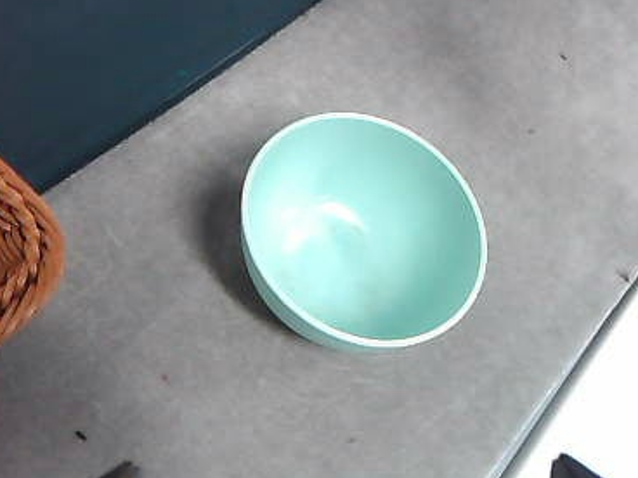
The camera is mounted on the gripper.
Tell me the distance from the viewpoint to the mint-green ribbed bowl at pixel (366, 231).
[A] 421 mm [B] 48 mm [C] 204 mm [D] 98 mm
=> [A] 421 mm
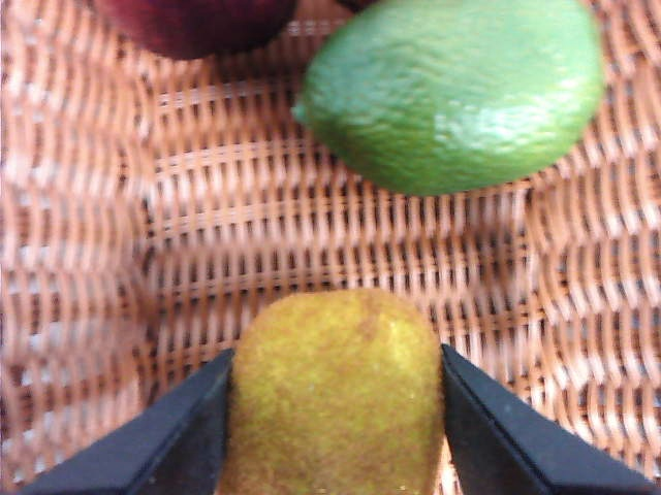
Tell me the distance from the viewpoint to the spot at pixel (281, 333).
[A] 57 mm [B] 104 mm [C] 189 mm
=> [B] 104 mm
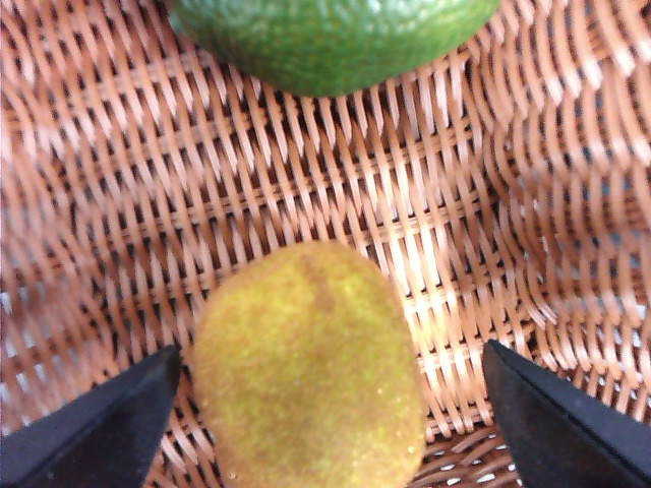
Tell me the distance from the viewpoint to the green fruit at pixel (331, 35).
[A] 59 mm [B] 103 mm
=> [B] 103 mm
